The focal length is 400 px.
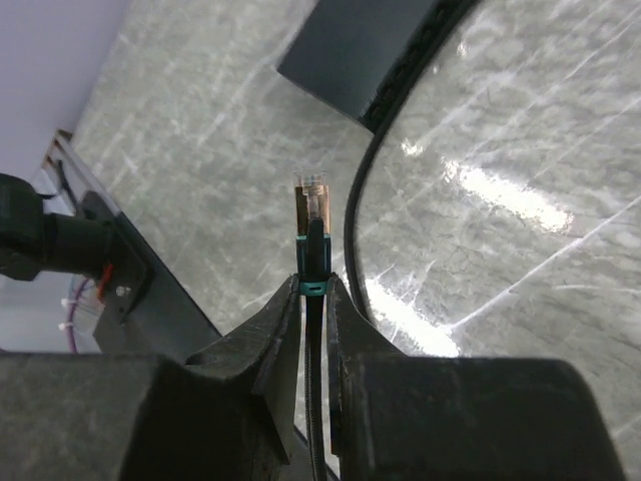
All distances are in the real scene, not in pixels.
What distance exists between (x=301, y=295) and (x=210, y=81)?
0.348 m

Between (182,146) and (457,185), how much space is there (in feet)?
0.974

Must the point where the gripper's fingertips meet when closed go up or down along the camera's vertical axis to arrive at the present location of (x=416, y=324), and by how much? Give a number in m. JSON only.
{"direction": "down", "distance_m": 0.033}

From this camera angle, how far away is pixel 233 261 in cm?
33.7

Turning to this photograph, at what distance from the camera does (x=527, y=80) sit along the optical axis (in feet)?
0.732

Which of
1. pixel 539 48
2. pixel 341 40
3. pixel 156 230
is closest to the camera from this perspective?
pixel 539 48

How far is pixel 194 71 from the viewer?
0.425 metres

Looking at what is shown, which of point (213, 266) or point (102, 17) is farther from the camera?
point (102, 17)

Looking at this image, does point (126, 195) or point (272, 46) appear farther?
point (126, 195)

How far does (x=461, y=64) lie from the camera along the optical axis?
0.248 metres

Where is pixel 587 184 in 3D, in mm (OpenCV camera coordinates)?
(131, -27, 197)

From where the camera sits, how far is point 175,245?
0.389m

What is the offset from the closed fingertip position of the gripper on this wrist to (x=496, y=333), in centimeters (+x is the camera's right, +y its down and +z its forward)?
(9.5, 3.2, 6.0)

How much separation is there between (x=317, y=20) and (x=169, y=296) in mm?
275

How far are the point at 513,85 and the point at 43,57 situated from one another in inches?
25.26

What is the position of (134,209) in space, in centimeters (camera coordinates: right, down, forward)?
(-22.0, -3.2, 44.6)

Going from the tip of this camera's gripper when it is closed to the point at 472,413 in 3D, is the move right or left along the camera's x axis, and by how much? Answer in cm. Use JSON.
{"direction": "right", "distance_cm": 1.7}

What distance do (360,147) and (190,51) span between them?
27.6 cm

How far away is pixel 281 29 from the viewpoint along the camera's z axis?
35.4 centimetres

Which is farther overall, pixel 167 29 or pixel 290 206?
pixel 167 29

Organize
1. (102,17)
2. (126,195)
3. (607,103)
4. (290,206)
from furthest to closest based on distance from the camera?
(102,17) → (126,195) → (290,206) → (607,103)

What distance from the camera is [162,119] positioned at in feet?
1.462

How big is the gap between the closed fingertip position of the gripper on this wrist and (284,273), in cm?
15.5

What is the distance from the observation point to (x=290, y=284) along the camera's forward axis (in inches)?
5.22

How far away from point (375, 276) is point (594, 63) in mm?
168

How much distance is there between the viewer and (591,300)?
18.8 cm

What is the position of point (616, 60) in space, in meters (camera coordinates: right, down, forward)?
(0.148, -0.091, 0.200)
